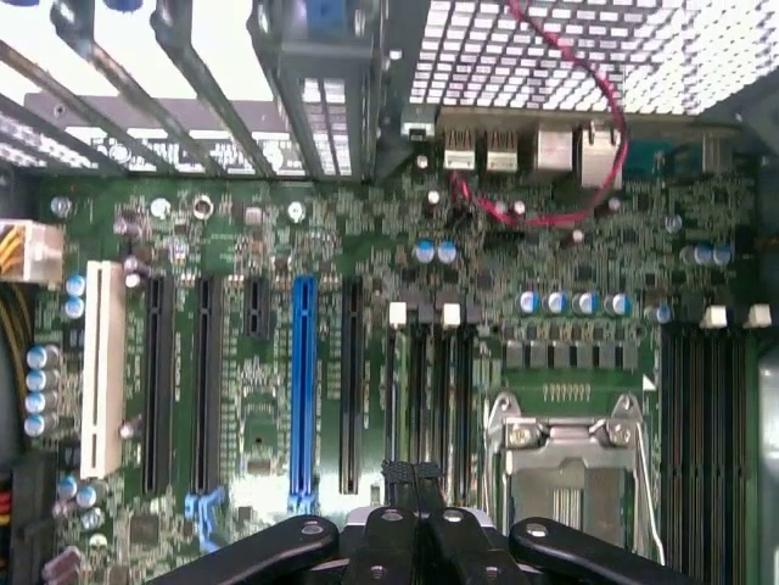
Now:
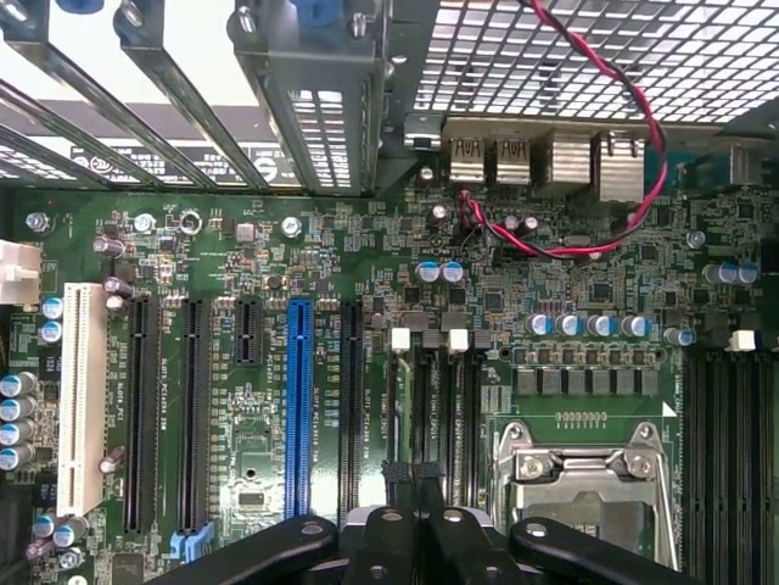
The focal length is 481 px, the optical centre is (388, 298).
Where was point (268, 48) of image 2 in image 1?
[281, 41]
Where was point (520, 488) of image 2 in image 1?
[509, 454]
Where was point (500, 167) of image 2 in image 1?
[490, 156]
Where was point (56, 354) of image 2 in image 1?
[78, 329]
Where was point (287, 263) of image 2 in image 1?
[293, 245]
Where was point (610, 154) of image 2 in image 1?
[591, 143]
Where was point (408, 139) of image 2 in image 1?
[404, 131]
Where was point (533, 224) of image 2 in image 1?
[521, 209]
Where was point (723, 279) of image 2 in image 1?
[699, 260]
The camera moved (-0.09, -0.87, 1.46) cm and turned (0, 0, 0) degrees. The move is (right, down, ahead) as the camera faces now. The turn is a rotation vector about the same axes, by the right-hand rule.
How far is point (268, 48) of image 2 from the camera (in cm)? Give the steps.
Match in image 1: (281, 41)
Lens distortion: small
Without the rotation = (281, 41) rotated by (0, 0, 0) degrees = (281, 41)
Parallax in x = 281 − 268 = 13 px
Pixels from centre = 281 − 388 = -107 px
Depth = (focal length × move right − pixels from centre × move ahead) ÷ parallax = (481 × (-0.09) − (-107) × 1.46) ÷ 13 = (-43.29 − (-156.22)) ÷ 13 = 112.93 ÷ 13 = 8.7 cm
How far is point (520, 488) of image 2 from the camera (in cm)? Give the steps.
Match in image 1: (509, 454)
Lens distortion: small
Without the rotation = (509, 454) rotated by (0, 0, 0) degrees = (509, 454)
Parallax in y = 454 − 488 = -34 px
Pixels from centre = 454 − 298 = 156 px
Depth = (focal length × move down − pixels from centre × move ahead) ÷ parallax = (481 × (-0.87) − 156 × 1.46) ÷ (-34) = (-418.47 − 227.76) ÷ (-34) = -646.23 ÷ (-34) = 19.0 cm
